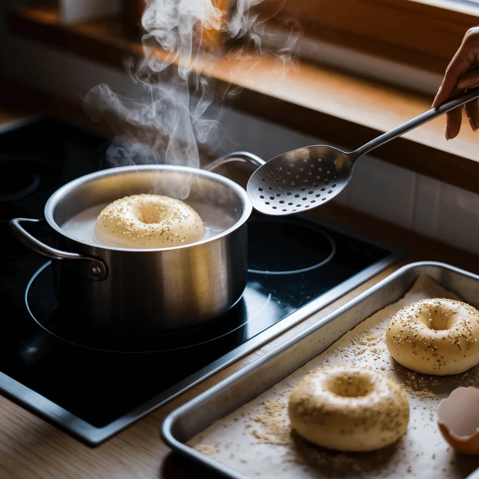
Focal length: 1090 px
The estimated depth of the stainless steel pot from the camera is 37.5 inches.
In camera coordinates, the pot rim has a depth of 43.9 inches.
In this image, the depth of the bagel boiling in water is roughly 42.2 inches.
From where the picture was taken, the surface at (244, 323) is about 40.7 inches away.
